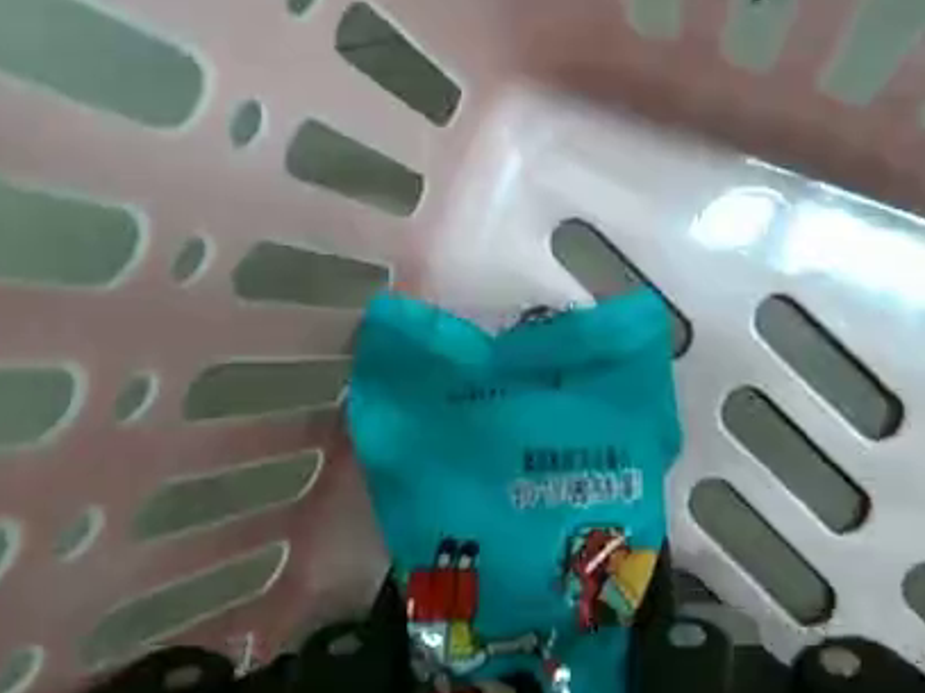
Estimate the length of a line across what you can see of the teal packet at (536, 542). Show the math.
Physical size ~ 3.5 cm
Opposite edges: (386, 546), (663, 539)
Size in pixels = sqrt((663 - 386)**2 + (546 - 539)**2) = 277 px
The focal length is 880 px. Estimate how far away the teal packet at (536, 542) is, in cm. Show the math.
Distance from the camera = focal length * physical size / size in pixels = 880 * 3.5 / 277 = 11.1 cm
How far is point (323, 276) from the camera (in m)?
0.13
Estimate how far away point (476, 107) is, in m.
0.16
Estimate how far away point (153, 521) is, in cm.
10.4
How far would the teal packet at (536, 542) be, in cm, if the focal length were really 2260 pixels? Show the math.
Distance from the camera = focal length * physical size / size in pixels = 2260 * 3.5 / 277 = 28.6 cm
